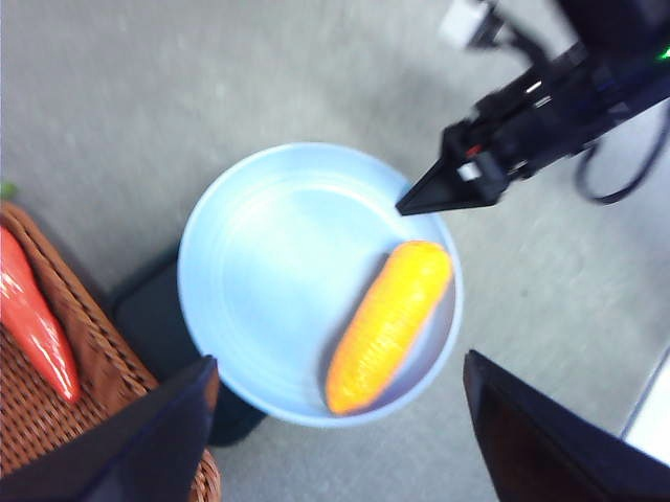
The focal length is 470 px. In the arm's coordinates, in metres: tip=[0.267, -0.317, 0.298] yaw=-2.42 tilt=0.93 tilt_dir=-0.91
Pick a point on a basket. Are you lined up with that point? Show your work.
Basket: pixel (38, 423)
Where the gripper would land if lowered vertically: (316, 490)
Offset right in the picture ≈ -0.204 m
Offset up in the picture ≈ 0.040 m
Picture right, in the arm's axes = (cos(yaw), sin(yaw)) = (cos(-2.42), sin(-2.42)) = (-0.751, -0.661)
Picture up, in the arm's axes = (-sin(yaw), cos(yaw)) = (0.661, -0.751)
Move = offset right × picture right + offset up × picture up = -0.204 × (-0.751, -0.661) + 0.040 × (0.661, -0.751) = (0.180, 0.105) m
Goal = tip + move = (0.267, -0.317) + (0.180, 0.105) = (0.447, -0.212) m
Length of the move = √(0.180² + 0.105²) = 0.208 m
Lined up (within 0.02 m)? 0.208 ≥ 0.02, so no
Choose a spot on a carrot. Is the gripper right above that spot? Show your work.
Carrot: pixel (401, 298)
Where the gripper would land if lowered vertically: (316, 490)
Offset right in the picture ≈ 0.058 m
Offset up in the picture ≈ 0.120 m
Picture right, in the arm's axes = (cos(yaw), sin(yaw)) = (cos(-2.42), sin(-2.42)) = (-0.751, -0.661)
Picture up, in the arm's axes = (-sin(yaw), cos(yaw)) = (0.661, -0.751)
Move = offset right × picture right + offset up × picture up = 0.058 × (-0.751, -0.661) + 0.120 × (0.661, -0.751) = (0.036, -0.128) m
Goal = tip + move = (0.267, -0.317) + (0.036, -0.128) = (0.303, -0.445) m
Length of the move = √(0.036² + (-0.128)²) = 0.133 m
Lined up (within 0.02 m)? 0.133 ≥ 0.02, so no
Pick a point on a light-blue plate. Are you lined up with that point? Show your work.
Light-blue plate: pixel (294, 230)
Where the gripper would land if lowered vertically: (316, 490)
Offset right in the picture ≈ -0.027 m
Offset up in the picture ≈ 0.204 m
Picture right, in the arm's axes = (cos(yaw), sin(yaw)) = (cos(-2.42), sin(-2.42)) = (-0.751, -0.661)
Picture up, in the arm's axes = (-sin(yaw), cos(yaw)) = (0.661, -0.751)
Move = offset right × picture right + offset up × picture up = -0.027 × (-0.751, -0.661) + 0.204 × (0.661, -0.751) = (0.155, -0.135) m
Goal = tip + move = (0.267, -0.317) + (0.155, -0.135) = (0.422, -0.452) m
Length of the move = √(0.155² + (-0.135)²) = 0.206 m
Lined up (within 0.02 m)? 0.206 ≥ 0.02, so no
